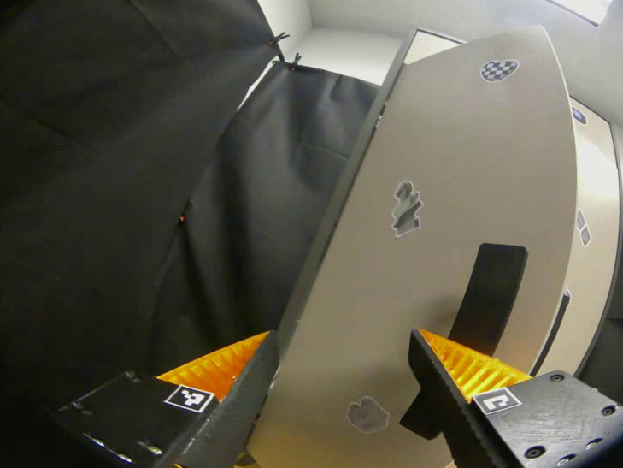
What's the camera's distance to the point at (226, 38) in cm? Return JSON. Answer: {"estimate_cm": 64.0}
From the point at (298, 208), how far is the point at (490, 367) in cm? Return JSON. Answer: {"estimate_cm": 82.5}
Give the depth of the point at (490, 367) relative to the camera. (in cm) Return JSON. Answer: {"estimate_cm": 8.8}
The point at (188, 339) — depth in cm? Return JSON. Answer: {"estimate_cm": 83.2}
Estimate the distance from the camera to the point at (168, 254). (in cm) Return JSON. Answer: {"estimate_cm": 85.6}
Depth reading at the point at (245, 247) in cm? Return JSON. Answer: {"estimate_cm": 88.0}
